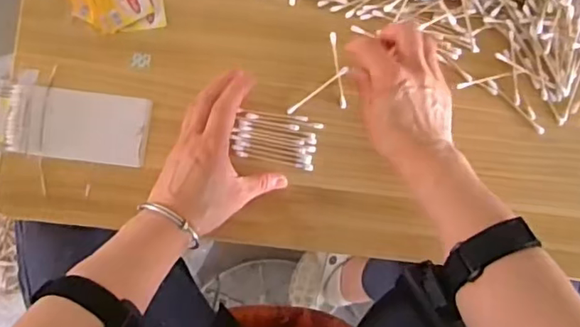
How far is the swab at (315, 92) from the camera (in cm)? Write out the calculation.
Edge pixels: (287, 113), (348, 67)
Actual size ≈ 7.5 cm
Size in pixels = √((348 - 287)² + (113 - 67)²) = 76 px
Focal length ≈ 550 px
Depth = focal length × actual size / size in pixels = 550 × 7.5 / 76 = 54.3 cm
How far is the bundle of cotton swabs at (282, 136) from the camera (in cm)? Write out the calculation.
Edge pixels: (232, 128), (316, 146)
Actual size ≈ 8.3 cm
Size in pixels = √((316 - 232)² + (146 - 128)²) = 86 px
Depth = focal length × actual size / size in pixels = 550 × 8.3 / 86 = 53.1 cm
